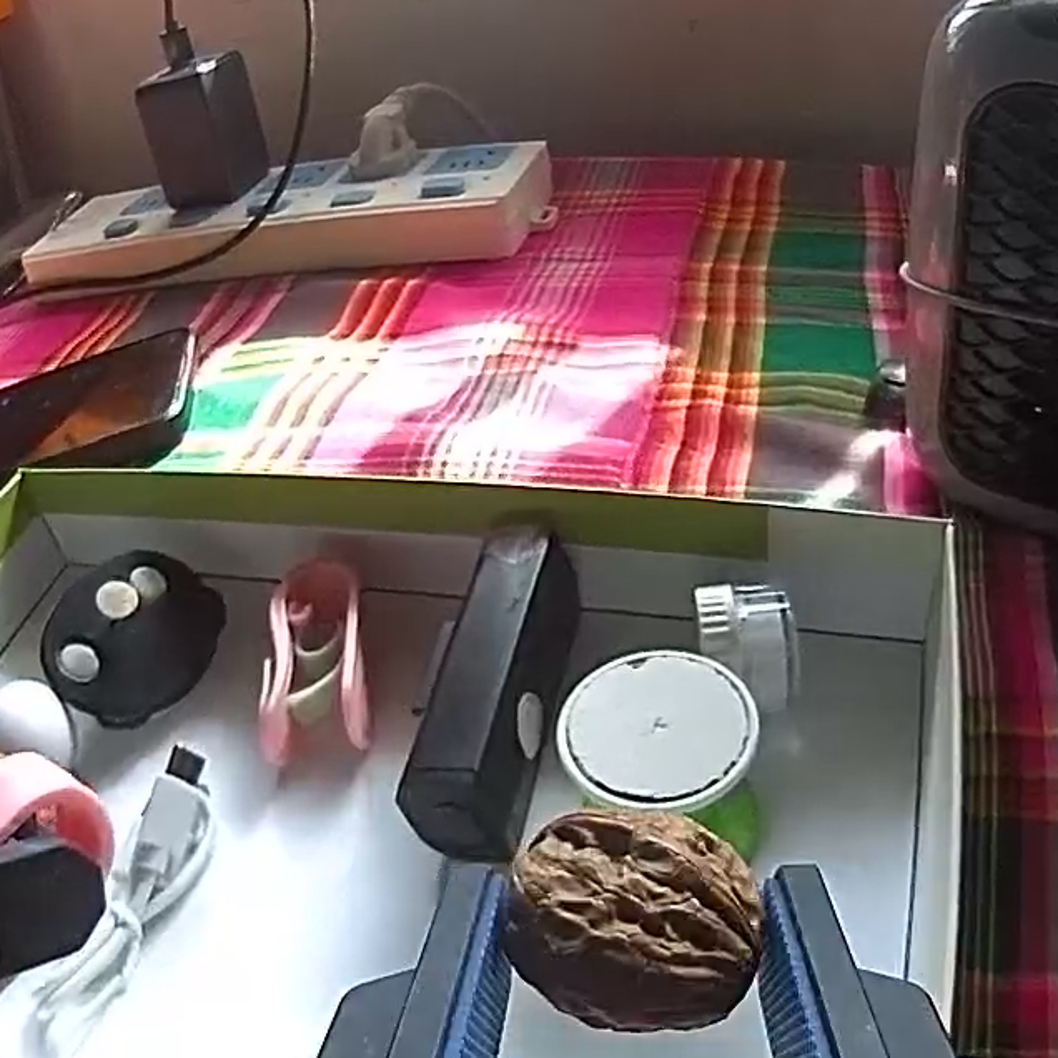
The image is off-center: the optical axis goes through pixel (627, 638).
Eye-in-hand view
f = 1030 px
Find the walnut in the camera frame (x right, y down, z forward) and report its coordinates in m.
Answer: (0.002, 0.030, 0.105)
